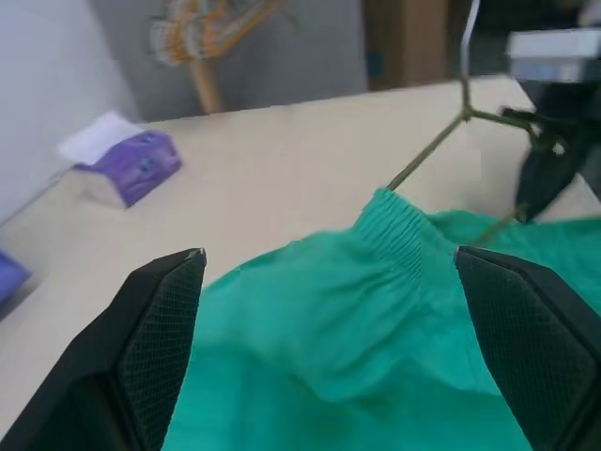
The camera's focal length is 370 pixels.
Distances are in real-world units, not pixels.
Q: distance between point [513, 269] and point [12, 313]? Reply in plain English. The estimated distance from point [12, 313] to point [513, 269] is 48.1 cm.
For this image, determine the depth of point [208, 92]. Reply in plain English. In this image, the depth of point [208, 92] is roughly 75.3 cm.
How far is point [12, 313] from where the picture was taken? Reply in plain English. The z-distance from the camera to point [12, 313] is 39.3 cm.
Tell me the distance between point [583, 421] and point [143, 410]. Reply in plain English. Taking depth into account, point [583, 421] and point [143, 410] are 7.5 cm apart.
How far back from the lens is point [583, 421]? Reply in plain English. Point [583, 421] lies at roughly 6.2 cm from the camera.
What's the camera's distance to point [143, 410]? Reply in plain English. Point [143, 410] is at a depth of 6.4 cm.
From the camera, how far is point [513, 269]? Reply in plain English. The distance from the camera to point [513, 269] is 7.9 cm.
